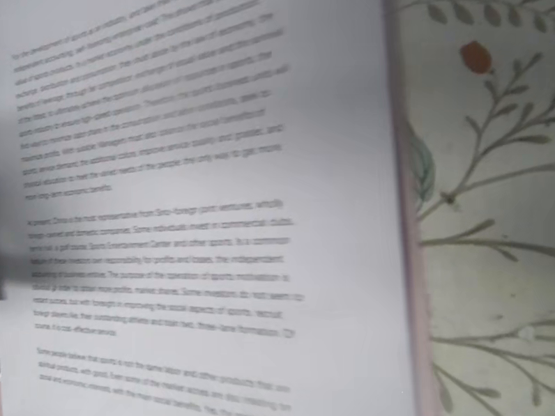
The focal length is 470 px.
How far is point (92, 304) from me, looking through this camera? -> 21.8 cm
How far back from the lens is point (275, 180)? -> 18.3 cm
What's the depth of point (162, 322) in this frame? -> 20.2 cm
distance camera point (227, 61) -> 18.9 cm
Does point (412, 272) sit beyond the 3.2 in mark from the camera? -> Yes
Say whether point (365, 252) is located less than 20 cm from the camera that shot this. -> Yes
